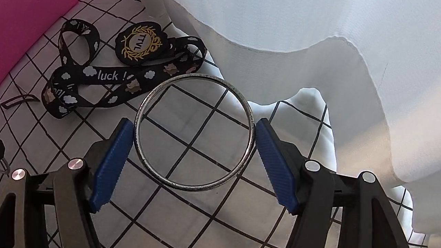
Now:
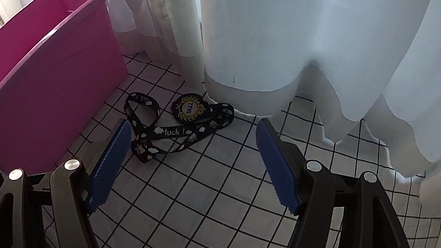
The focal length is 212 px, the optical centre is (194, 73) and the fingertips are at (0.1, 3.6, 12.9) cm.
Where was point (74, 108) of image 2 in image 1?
[0, 38]
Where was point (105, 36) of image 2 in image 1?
out of view
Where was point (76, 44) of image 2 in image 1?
out of view
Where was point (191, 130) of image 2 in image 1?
[135, 75]
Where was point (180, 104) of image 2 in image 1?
[129, 36]
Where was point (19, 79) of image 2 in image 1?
out of view
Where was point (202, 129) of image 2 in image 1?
[151, 74]
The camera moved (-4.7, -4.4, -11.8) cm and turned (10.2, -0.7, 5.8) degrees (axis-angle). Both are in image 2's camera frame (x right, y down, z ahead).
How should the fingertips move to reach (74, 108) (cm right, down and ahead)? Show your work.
Match in image 1: (0, 38)
Lens distortion: too large to triangulate
Depth: about 29.9 cm
Right of the camera: about -19.4 cm
Down from the camera: about 5.8 cm
Offset = (right, down, depth) - fingertips = (-19.4, 5.8, 29.9) - (0.1, 3.6, 12.9) = (-19.5, 2.2, 17.0) cm
Would closing now pinch that exact spot? no
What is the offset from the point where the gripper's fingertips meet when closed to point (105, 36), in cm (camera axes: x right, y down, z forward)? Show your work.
Match in image 1: out of view, so can't triangulate
Depth: about 31.7 cm
Right of the camera: about -14.3 cm
Down from the camera: about -5.9 cm
Offset = (right, down, depth) - fingertips = (-14.3, -5.9, 31.7) - (0.1, 3.6, 12.9) = (-14.4, -9.5, 18.8) cm
Would closing now pinch that exact spot? no
